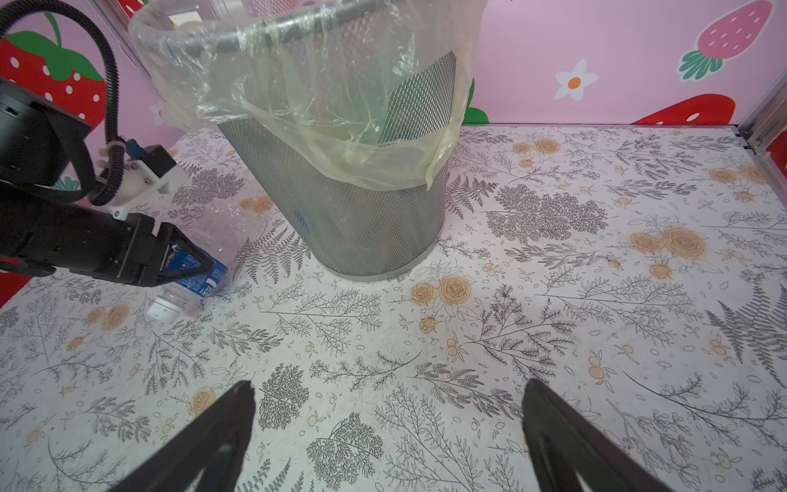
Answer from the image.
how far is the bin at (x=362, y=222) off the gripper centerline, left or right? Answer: left by 2.3 centimetres
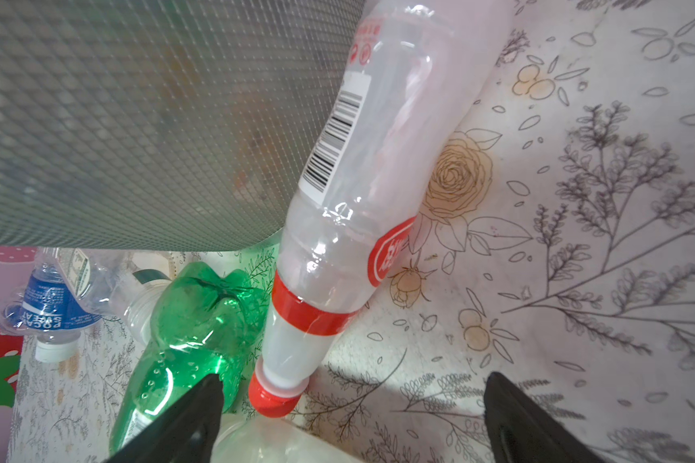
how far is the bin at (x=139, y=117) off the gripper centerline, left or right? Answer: left by 6.1 centimetres
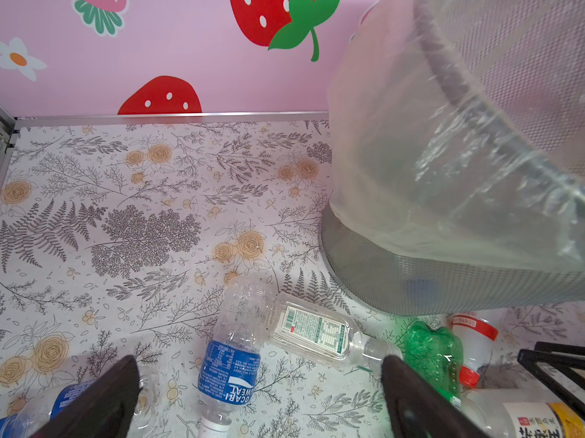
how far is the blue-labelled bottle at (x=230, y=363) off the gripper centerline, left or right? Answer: left by 3.2 centimetres
